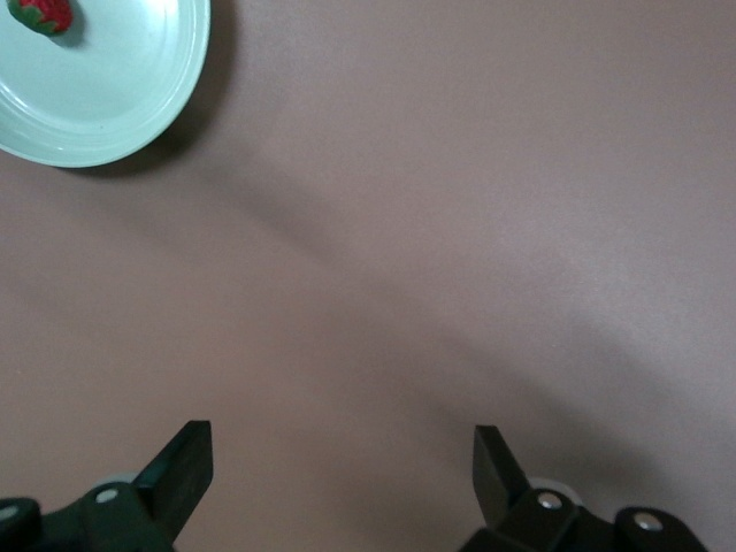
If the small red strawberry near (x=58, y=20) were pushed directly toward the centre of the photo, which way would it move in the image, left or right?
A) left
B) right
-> B)
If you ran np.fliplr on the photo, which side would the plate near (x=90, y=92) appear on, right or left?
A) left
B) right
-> B)
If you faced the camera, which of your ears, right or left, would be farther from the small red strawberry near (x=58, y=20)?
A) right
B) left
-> B)
